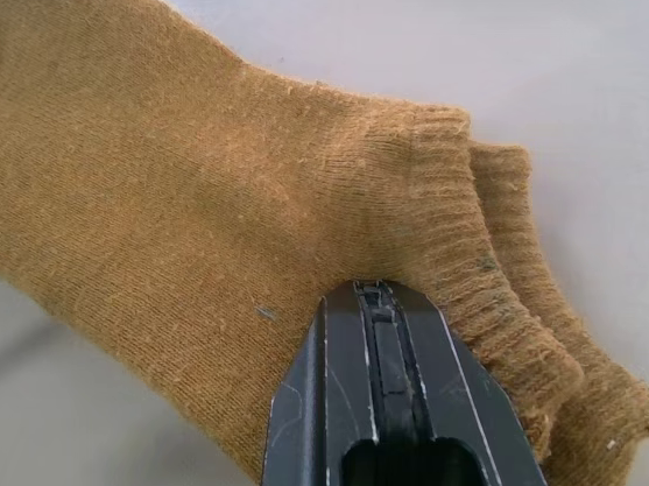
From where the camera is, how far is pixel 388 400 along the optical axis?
0.061 m

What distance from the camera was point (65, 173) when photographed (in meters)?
0.108

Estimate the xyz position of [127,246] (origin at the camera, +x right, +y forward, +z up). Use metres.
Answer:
(-0.043, 0.099, -0.001)

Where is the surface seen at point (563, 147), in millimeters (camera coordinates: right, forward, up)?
(64, 123, 26)

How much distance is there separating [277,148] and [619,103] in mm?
100

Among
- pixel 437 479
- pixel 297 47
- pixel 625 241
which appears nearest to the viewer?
pixel 437 479

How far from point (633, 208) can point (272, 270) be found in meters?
0.090

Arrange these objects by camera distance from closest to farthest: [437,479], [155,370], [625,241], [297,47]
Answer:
1. [437,479]
2. [155,370]
3. [625,241]
4. [297,47]

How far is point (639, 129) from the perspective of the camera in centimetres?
12.6

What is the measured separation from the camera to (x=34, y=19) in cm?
11.4

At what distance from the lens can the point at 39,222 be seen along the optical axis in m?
0.102

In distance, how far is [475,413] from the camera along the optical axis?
59 millimetres

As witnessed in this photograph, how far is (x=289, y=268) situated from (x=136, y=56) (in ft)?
0.225

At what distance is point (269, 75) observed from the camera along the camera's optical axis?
11.5 cm

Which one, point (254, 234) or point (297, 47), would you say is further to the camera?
point (297, 47)

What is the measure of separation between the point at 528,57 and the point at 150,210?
118 mm

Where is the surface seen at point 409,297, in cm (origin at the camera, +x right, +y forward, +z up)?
(1.6, 8.6, -1.0)

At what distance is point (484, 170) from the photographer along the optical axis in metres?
0.100

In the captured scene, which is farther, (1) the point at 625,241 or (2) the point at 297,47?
(2) the point at 297,47

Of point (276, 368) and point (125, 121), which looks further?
point (125, 121)

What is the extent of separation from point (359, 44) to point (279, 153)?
6.1 cm

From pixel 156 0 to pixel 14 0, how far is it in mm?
35

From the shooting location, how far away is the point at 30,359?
10.3cm
